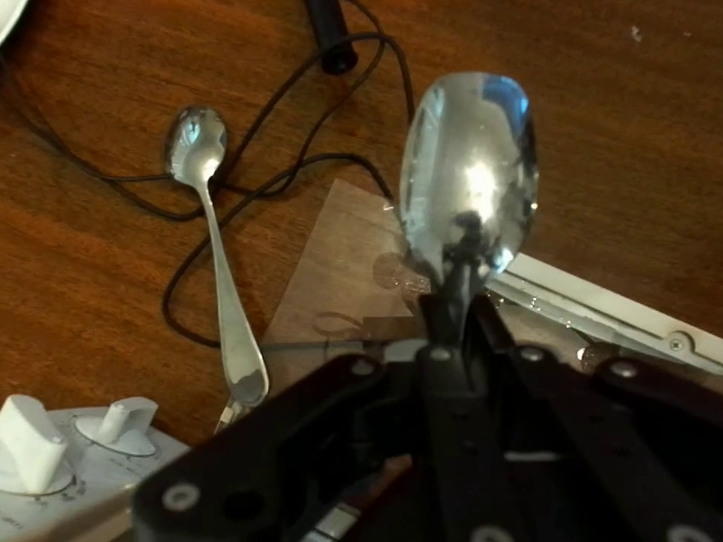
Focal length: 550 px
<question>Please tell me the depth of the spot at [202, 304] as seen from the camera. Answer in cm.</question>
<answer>Its depth is about 33.8 centimeters.</answer>
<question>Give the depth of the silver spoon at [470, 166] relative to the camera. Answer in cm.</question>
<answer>I'd estimate 15.0 centimeters.</answer>
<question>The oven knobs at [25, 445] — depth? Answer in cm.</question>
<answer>Roughly 17.9 centimeters.</answer>
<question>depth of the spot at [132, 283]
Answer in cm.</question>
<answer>The spot at [132, 283] sits about 34.2 centimeters away.</answer>
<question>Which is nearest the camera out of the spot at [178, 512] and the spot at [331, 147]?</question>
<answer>Closer: the spot at [178, 512]</answer>
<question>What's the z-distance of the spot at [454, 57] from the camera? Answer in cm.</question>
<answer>35.9 centimeters from the camera.</answer>
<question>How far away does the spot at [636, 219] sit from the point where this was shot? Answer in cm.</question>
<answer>Its depth is about 33.8 centimeters.</answer>
